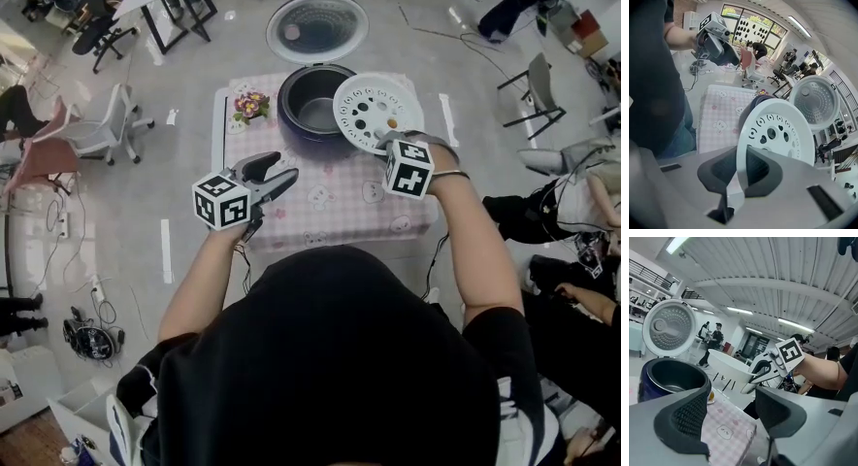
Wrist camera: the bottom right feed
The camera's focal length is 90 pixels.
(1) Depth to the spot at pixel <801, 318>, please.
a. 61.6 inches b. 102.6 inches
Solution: b. 102.6 inches
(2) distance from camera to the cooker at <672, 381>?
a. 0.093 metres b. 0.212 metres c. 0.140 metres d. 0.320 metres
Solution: d. 0.320 metres
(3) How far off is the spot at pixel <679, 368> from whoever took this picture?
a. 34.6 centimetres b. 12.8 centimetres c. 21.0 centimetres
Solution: a. 34.6 centimetres
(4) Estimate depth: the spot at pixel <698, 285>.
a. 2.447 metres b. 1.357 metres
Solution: a. 2.447 metres
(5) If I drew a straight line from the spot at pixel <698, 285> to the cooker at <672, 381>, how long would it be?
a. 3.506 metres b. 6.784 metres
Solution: a. 3.506 metres
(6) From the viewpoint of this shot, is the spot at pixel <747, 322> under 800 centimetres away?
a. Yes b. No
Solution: a. Yes
